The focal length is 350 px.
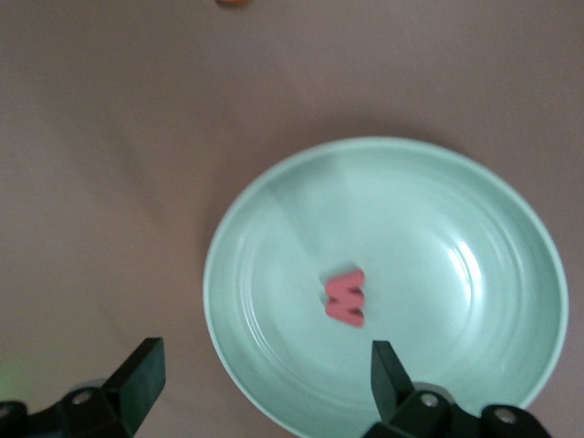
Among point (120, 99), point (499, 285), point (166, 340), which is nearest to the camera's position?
point (499, 285)

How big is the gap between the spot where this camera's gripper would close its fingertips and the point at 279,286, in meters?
0.064

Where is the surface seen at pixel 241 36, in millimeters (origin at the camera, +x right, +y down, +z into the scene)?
(-30, -104, 197)

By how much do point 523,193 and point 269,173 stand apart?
0.454 feet

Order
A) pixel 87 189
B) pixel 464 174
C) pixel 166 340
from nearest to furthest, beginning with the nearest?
pixel 464 174, pixel 87 189, pixel 166 340

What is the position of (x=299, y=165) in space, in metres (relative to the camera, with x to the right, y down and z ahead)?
(0.003, -0.029, 0.187)

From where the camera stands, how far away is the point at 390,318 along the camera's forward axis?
0.218 metres

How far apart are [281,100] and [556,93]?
0.142m

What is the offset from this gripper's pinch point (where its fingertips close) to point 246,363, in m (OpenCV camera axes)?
(-0.021, 0.036, 0.071)

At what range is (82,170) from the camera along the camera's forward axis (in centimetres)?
23.9

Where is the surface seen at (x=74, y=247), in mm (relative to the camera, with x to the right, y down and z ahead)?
(-161, 20, 257)

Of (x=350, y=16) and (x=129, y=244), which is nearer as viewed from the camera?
(x=350, y=16)

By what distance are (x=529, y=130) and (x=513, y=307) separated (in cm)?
9.7

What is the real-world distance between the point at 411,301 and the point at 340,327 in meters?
0.047

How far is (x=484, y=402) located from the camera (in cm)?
20.8

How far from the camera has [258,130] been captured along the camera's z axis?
0.686 ft

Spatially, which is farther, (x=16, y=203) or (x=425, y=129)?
(x=16, y=203)

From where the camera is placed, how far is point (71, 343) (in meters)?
0.281

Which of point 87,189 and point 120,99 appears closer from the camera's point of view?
point 120,99

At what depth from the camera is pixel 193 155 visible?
221 mm

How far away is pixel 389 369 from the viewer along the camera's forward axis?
0.402ft

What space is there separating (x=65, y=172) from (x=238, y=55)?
0.482 ft

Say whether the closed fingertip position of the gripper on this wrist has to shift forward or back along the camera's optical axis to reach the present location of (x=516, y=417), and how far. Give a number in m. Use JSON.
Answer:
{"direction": "back", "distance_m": 0.070}

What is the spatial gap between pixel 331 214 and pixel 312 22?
106 mm

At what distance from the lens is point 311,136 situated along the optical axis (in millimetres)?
204

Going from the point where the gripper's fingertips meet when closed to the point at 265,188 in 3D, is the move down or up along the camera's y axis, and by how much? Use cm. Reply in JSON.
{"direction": "up", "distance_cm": 7.7}

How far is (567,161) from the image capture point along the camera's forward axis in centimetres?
18.3
